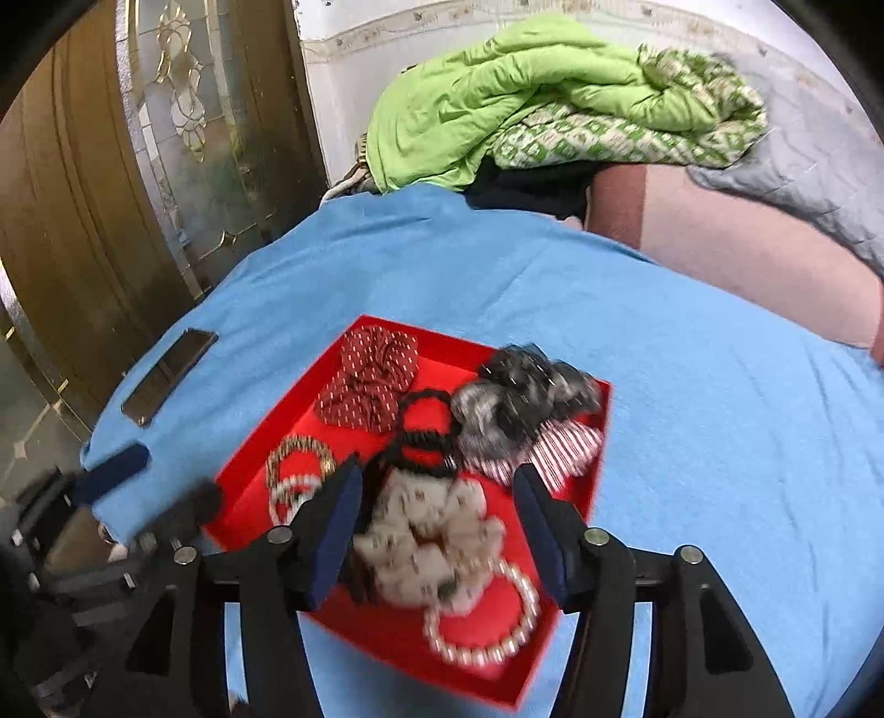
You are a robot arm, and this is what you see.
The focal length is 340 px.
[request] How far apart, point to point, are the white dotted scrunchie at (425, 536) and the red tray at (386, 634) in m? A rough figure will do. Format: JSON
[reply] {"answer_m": 0.07}
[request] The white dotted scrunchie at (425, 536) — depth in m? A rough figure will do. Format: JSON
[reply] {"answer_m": 0.18}
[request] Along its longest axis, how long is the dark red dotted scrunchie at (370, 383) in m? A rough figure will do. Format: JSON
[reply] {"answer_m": 0.09}
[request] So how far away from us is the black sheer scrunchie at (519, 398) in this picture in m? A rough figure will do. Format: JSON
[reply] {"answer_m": 0.19}
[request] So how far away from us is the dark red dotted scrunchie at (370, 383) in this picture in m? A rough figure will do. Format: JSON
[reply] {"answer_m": 0.27}
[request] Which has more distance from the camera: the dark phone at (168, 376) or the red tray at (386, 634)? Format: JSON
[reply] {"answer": "dark phone"}
